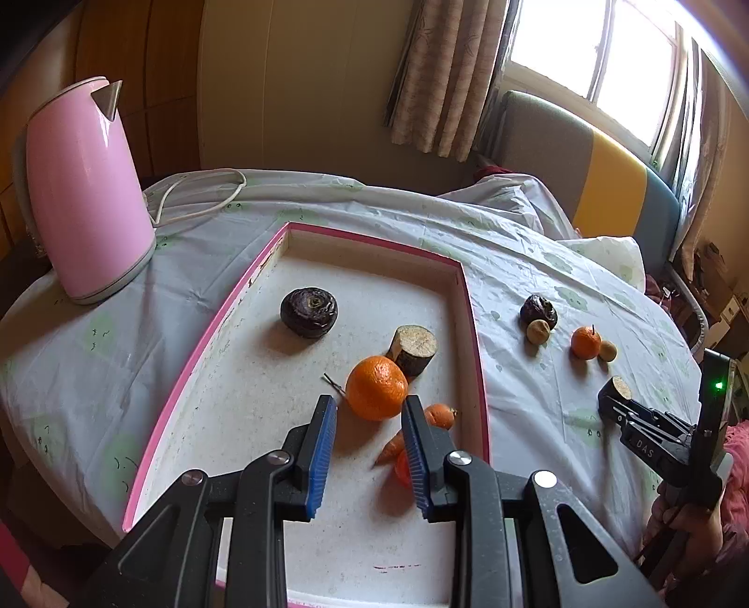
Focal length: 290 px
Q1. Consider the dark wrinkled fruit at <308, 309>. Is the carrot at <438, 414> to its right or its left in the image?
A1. right

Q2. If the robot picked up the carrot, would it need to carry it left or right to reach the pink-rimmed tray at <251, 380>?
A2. left

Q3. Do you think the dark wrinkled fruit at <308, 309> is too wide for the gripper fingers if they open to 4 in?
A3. Nope

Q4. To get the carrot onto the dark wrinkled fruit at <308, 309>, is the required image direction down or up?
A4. up

